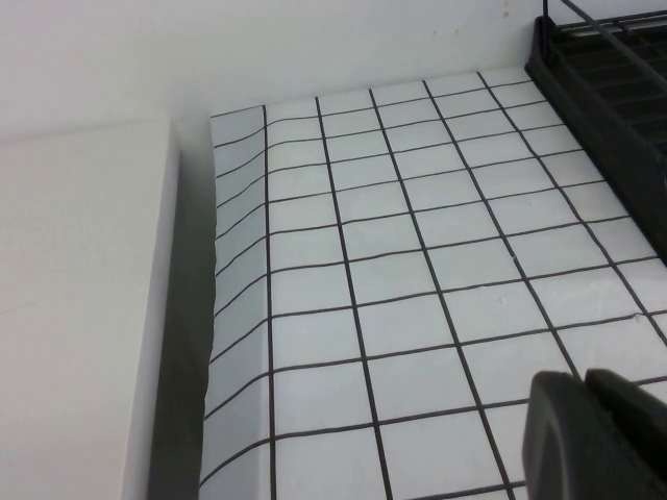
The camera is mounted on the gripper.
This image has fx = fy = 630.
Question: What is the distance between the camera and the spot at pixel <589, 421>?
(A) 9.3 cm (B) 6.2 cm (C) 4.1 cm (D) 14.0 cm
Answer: (A) 9.3 cm

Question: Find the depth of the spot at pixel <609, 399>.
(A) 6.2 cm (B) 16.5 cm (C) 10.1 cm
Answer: (C) 10.1 cm

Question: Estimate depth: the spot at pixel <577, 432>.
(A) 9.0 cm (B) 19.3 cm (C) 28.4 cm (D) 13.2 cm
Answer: (A) 9.0 cm

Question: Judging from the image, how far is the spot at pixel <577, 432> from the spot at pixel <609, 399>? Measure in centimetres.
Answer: 1.4 cm

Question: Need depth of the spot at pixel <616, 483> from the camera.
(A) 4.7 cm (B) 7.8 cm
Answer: (B) 7.8 cm

